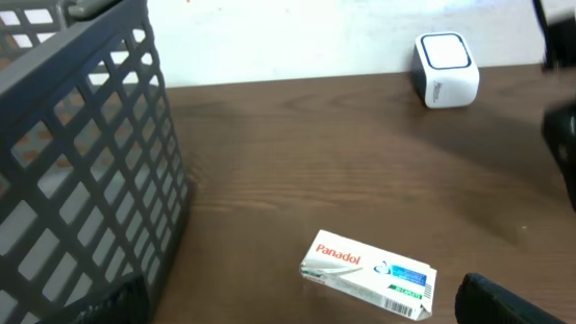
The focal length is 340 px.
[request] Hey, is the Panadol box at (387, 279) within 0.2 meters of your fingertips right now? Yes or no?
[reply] No
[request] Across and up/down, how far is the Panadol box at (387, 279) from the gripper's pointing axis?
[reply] Right 0.083 meters, down 0.167 meters
